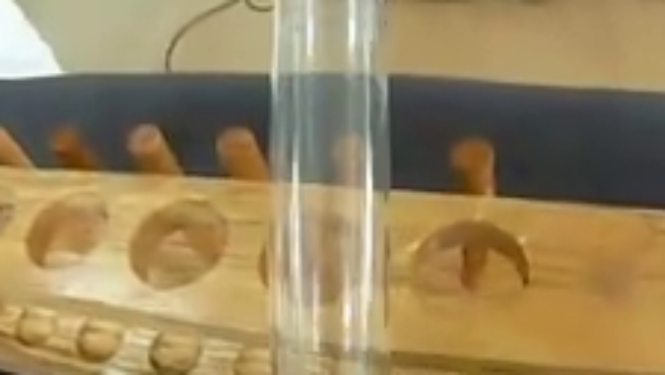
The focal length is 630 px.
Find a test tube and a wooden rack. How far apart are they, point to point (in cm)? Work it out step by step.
Test tube: pixel (323, 140), depth ≈ 10.2 cm
Wooden rack: pixel (565, 323), depth ≈ 10.4 cm
Offset across the image ≈ 5.2 cm
Depth offset = 10.4 - 10.2 = 0.2 cm
Straight-line distance = √(offset across the image² + depth offset²) = √(5.2² + 0.2²) = 5.2 cm
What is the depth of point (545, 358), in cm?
10.2
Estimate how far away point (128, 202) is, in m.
0.135
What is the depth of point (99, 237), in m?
0.132
